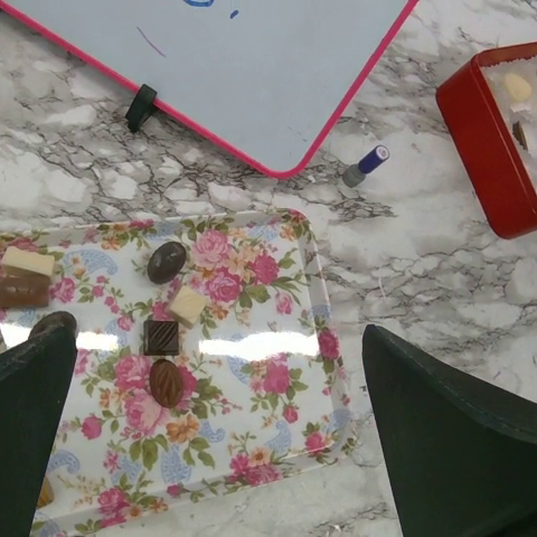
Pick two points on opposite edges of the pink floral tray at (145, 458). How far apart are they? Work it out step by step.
Physical span ≈ 21.3 cm
Opposite edges: (107, 223), (169, 505)
Span in the image = √((169 − 107)² + (505 − 223)²) = 289 px
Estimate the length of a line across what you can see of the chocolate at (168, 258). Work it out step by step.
Physical span ≈ 3.6 cm
Opposite edges: (150, 280), (181, 245)
Span in the image = √((181 − 150)² + (280 − 245)²) = 47 px
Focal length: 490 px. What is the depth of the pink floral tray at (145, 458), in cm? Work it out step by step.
Distance = focal length × physical span ÷ span in the image = 490 × 21.3 ÷ 289 = 36.1 cm
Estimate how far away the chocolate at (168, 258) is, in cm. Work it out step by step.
Distance = focal length × physical span ÷ span in the image = 490 × 3.6 ÷ 47 = 37.5 cm
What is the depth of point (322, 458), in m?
0.38
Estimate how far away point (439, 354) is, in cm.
44.8
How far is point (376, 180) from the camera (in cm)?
47.3
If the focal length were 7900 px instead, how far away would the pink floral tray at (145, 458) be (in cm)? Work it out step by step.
Distance = focal length × physical span ÷ span in the image = 7900 × 21.3 ÷ 289 = 582.2 cm
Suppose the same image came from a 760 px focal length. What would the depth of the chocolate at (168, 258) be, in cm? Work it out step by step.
Distance = focal length × physical span ÷ span in the image = 760 × 3.6 ÷ 47 = 58.2 cm
